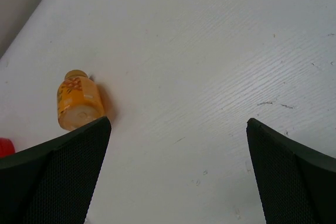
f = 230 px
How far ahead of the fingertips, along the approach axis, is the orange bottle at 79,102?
The orange bottle at 79,102 is 11.8 centimetres ahead.
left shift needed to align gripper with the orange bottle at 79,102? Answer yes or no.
yes
